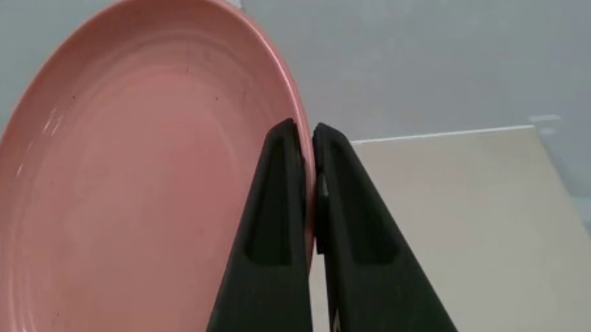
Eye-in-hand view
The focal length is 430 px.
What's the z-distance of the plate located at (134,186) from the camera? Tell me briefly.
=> 6.4 in, roughly.
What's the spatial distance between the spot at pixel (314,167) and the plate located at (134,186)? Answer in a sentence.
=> The distance is about 3.5 in.
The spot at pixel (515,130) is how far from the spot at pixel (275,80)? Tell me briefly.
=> Just about 24.2 in.
